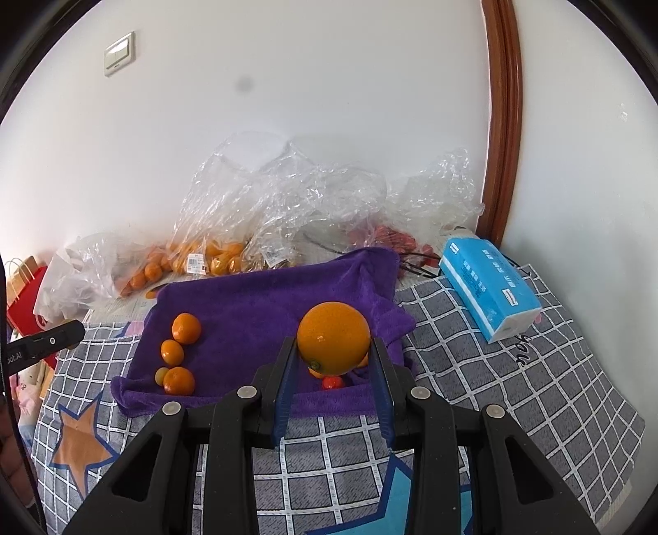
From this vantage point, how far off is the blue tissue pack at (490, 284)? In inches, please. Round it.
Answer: ~11 inches
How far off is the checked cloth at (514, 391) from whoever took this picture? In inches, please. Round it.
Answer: ~8 inches
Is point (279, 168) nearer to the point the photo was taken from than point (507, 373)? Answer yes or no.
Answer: no
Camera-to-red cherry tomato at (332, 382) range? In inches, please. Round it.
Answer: ~9 inches
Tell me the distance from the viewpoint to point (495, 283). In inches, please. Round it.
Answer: ~11 inches
